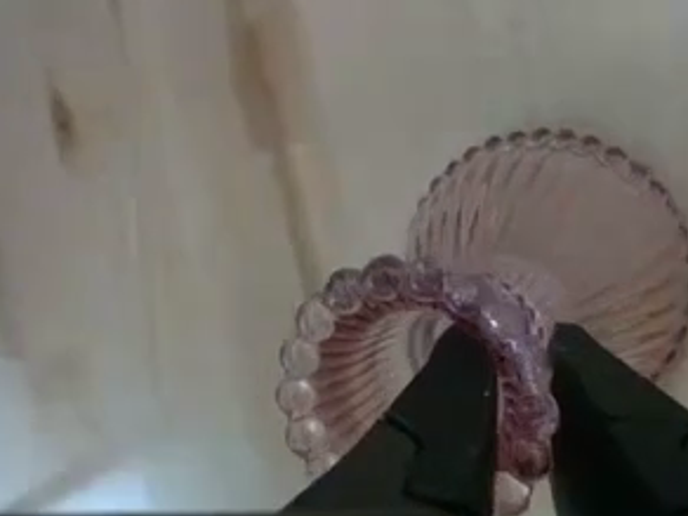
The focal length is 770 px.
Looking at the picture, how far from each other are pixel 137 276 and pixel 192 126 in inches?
1.85

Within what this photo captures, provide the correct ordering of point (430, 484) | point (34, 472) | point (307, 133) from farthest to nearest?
point (34, 472), point (307, 133), point (430, 484)

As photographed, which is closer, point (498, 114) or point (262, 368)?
point (498, 114)

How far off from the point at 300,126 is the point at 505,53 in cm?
5.5

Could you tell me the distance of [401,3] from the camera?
0.177 meters

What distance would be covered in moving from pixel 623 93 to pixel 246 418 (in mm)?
132

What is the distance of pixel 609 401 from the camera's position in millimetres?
77

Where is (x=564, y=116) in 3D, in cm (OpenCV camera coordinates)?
(4.9, -3.2, 16.5)

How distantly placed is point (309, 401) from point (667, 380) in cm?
8.9

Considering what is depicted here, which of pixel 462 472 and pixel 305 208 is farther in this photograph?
pixel 305 208

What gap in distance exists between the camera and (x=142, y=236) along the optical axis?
8.75 inches

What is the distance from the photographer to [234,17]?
0.198 m

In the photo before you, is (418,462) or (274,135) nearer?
(418,462)

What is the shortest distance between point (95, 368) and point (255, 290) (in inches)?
2.44

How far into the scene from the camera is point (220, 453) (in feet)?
0.731

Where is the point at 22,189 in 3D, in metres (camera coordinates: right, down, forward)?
(-0.094, -0.021, 0.239)

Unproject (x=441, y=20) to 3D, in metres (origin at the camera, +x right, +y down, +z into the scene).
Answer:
(0.023, -0.055, 0.174)

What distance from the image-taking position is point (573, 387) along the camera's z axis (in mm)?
82

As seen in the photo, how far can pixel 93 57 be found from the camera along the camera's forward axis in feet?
0.720

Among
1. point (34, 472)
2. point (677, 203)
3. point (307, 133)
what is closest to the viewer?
point (677, 203)

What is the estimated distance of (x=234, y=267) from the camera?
210 millimetres

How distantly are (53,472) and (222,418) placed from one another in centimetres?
6.8

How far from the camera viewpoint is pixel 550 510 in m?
0.182
